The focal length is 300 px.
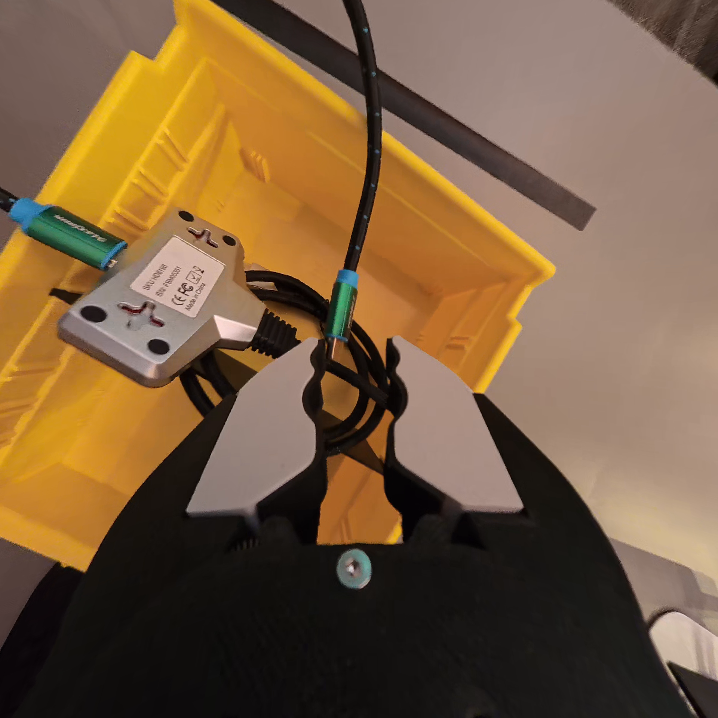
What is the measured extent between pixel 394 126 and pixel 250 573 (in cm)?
29.6

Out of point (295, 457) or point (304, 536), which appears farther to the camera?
point (304, 536)

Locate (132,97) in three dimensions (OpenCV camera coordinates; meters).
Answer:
(-0.097, -0.113, 0.130)

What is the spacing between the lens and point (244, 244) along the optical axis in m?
0.229

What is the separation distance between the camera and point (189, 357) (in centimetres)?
12.5

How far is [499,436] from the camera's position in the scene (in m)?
0.080

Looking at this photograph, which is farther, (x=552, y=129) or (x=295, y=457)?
(x=552, y=129)

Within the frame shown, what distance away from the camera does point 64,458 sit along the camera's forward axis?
0.221 m

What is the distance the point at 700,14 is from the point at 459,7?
1.647m

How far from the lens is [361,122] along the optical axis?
140 millimetres

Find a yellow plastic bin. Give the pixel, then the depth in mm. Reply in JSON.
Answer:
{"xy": [427, 186], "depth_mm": 150}

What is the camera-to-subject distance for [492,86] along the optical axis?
0.818 ft

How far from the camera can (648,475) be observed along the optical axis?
326 millimetres

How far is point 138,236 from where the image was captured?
0.560 ft

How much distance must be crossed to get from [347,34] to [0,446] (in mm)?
360

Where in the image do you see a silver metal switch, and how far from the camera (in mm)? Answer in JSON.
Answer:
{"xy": [155, 307], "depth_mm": 123}

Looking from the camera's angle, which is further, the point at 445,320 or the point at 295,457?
the point at 445,320

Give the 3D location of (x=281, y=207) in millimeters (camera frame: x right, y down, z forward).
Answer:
(-59, -116, 230)

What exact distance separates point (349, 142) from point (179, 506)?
0.552ft
